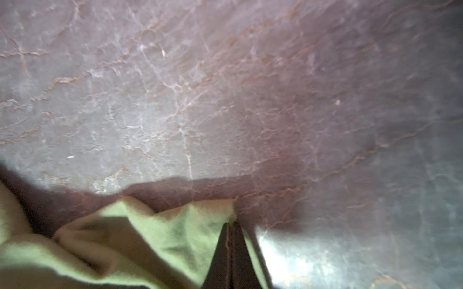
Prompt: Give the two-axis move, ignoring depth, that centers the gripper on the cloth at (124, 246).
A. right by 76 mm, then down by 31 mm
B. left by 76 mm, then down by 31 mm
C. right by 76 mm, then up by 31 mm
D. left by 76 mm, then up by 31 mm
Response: B

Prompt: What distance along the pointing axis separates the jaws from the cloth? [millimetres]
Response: 13 mm

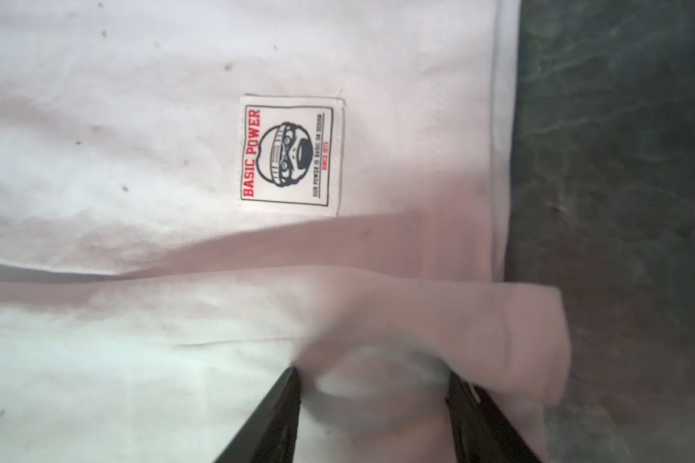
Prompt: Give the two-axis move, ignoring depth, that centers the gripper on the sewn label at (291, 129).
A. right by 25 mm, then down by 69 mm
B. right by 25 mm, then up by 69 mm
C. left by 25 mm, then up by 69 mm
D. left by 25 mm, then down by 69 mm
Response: C

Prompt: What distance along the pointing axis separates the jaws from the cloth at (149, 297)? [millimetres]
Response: 13 mm

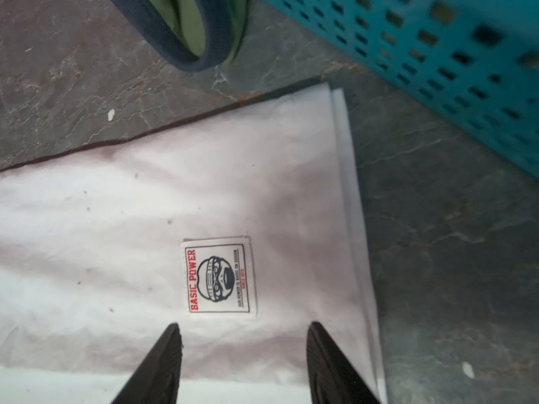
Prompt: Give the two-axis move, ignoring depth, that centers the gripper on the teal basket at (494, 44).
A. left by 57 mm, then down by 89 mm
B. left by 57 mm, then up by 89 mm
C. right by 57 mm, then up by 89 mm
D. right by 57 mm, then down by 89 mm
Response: C

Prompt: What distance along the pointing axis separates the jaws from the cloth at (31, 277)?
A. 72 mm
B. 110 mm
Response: A

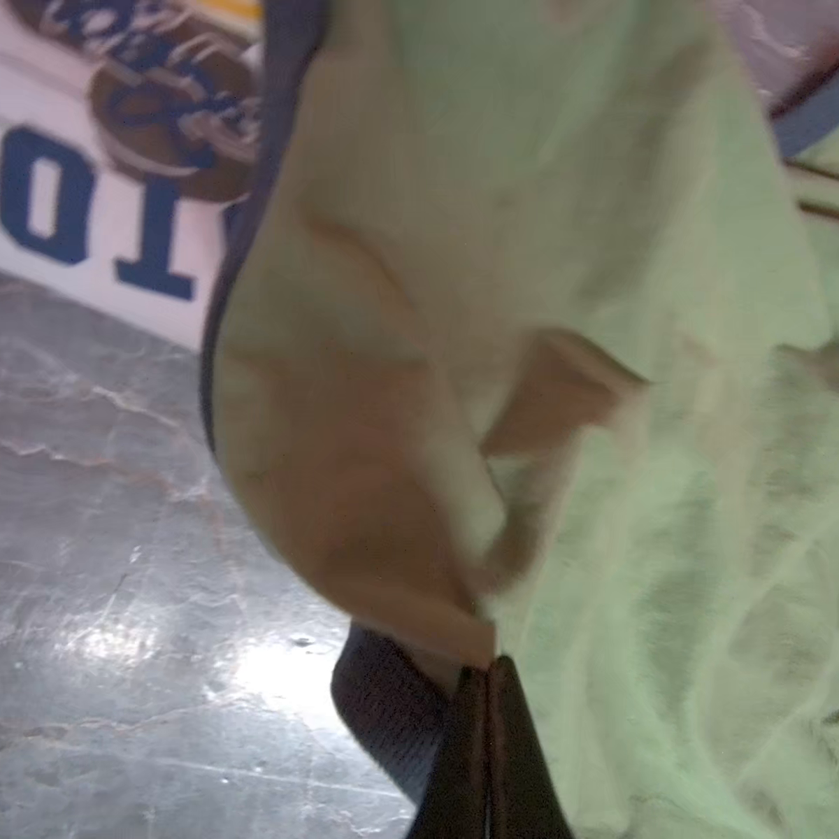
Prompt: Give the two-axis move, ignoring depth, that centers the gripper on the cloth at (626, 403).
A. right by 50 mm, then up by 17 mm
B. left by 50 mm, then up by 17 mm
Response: A

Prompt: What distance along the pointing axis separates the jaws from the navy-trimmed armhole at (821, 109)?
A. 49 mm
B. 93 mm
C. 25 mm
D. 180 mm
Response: D

